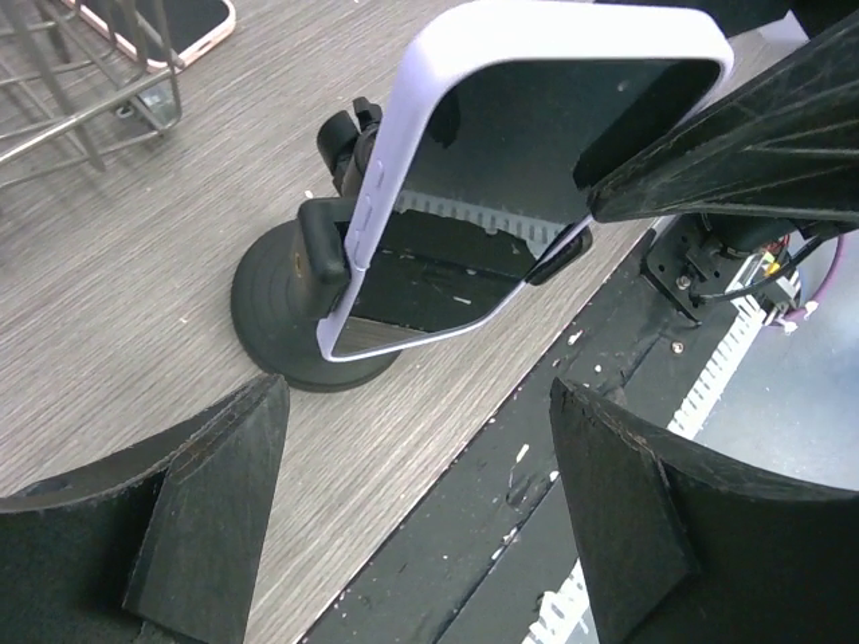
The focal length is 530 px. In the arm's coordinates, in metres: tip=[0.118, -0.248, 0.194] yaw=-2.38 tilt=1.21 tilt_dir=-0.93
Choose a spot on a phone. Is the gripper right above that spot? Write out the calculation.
Phone: pixel (520, 101)
Spot straight below the gripper: (329, 443)
Error right in the picture: about -0.002 m
Error up in the picture: about 0.043 m
Picture right, in the arm's axes = (cos(yaw), sin(yaw)) = (cos(-2.38), sin(-2.38)) = (-0.724, -0.690)
Picture up, in the arm's axes = (-sin(yaw), cos(yaw)) = (0.690, -0.724)
Move = error right * picture right + error up * picture up = -0.002 * (-0.724, -0.690) + 0.043 * (0.690, -0.724) = (0.031, -0.030) m
Goal = tip + move = (0.118, -0.248) + (0.031, -0.030) = (0.149, -0.278) m
Length of the move = sqrt(0.031^2 + (-0.030)^2) = 0.043 m
Lined up (within 0.02 m)? 0.043 >= 0.02, so no
